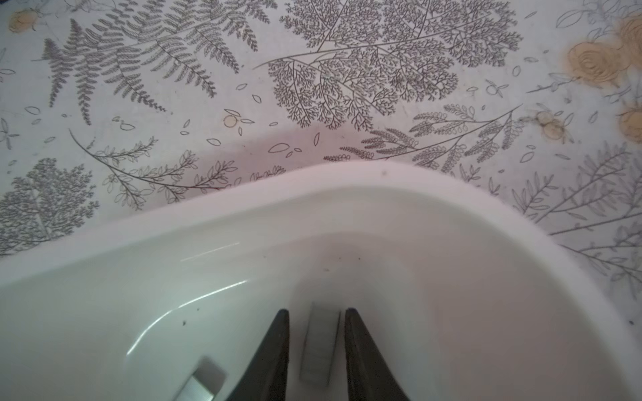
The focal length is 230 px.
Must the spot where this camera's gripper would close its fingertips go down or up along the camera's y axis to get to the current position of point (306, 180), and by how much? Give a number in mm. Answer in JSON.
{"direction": "up", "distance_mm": 53}

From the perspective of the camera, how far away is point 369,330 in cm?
9.7

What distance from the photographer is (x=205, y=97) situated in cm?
13.1

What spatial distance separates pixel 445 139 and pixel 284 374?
12.7 centimetres

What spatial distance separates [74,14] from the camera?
0.148m

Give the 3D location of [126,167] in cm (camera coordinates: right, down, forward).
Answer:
(-10.3, -1.4, 12.2)

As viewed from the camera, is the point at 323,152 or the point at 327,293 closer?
the point at 327,293

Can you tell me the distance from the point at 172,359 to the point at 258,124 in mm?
111

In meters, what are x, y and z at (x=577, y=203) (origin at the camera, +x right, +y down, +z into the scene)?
(0.129, 0.004, 0.111)

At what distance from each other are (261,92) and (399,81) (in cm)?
8.1

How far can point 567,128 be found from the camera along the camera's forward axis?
0.121 meters

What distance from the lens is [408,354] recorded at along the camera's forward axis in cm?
9.4

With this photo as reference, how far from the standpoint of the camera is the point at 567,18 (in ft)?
0.453

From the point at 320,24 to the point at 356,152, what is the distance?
84mm

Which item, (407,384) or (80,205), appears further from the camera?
(80,205)

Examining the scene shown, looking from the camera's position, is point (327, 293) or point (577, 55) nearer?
point (327, 293)

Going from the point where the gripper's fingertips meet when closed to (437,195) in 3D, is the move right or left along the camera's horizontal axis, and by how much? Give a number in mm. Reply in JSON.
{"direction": "right", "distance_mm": 26}

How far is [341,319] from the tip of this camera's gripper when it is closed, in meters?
0.012

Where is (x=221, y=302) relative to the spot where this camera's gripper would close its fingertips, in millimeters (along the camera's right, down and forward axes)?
(-42, -5, 7)

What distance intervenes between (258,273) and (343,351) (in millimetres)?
48

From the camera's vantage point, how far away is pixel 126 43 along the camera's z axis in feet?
0.465

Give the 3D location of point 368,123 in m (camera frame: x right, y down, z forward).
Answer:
(0.028, -0.037, 0.124)

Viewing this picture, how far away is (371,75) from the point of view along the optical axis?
0.132m

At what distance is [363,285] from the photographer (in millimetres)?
101

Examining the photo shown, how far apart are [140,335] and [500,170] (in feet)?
0.608
